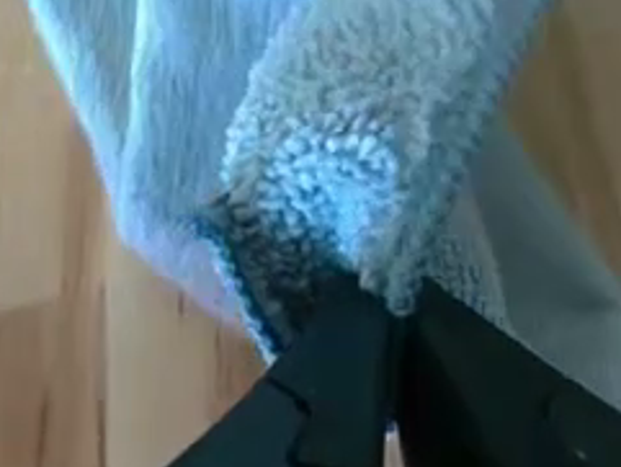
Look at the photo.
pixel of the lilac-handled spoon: not in frame
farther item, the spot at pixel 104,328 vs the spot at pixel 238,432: the spot at pixel 104,328
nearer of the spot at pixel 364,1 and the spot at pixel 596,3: the spot at pixel 364,1
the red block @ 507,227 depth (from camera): no red block in this image
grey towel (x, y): 323,202
